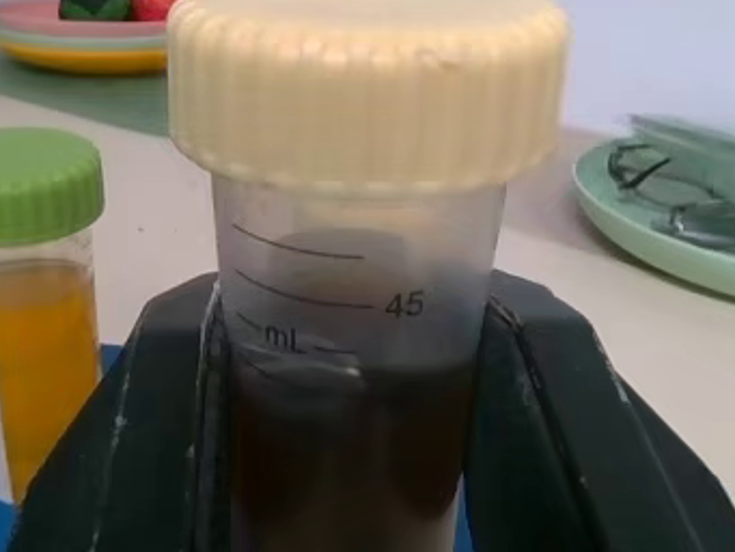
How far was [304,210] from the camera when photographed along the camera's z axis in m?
0.068

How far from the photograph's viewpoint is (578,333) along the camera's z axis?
8.0 cm

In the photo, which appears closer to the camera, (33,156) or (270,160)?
(270,160)

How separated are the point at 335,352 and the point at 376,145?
20mm

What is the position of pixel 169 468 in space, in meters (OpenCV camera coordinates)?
(-0.015, 0.014, 0.062)

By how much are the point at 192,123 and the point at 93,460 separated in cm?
2.8

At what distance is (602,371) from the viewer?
7.5 cm

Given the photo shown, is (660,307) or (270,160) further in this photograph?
(660,307)

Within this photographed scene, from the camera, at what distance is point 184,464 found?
0.063 m

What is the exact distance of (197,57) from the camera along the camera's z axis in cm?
6.6

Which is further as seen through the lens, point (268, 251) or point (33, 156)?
point (33, 156)

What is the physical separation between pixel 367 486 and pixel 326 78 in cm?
3.9

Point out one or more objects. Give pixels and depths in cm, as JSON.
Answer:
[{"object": "tube", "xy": [356, 380], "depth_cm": 7.5}]

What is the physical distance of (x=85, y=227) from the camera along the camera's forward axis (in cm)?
14.7

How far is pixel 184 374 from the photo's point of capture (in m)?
0.073

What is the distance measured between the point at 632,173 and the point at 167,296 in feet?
1.362

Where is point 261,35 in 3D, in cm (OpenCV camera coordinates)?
(-0.8, -1.8, 6.3)

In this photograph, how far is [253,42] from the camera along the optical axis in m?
0.063
